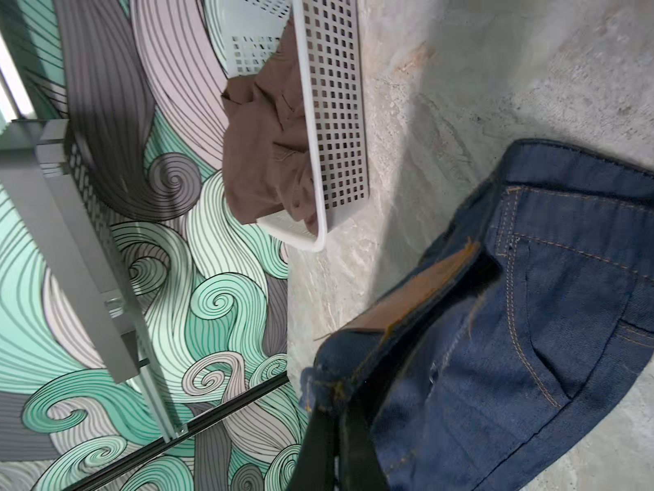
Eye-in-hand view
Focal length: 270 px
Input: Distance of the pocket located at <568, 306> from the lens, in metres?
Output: I'd estimate 0.201 m.
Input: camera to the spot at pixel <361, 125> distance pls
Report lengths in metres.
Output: 0.350 m, roughly.
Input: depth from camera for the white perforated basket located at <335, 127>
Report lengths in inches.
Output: 12.6 in, roughly.
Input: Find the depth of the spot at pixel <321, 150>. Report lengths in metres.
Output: I'd say 0.309 m.
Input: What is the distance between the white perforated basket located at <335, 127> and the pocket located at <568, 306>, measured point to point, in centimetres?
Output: About 26.7 cm, straight-line.
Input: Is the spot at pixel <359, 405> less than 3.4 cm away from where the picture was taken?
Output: No.
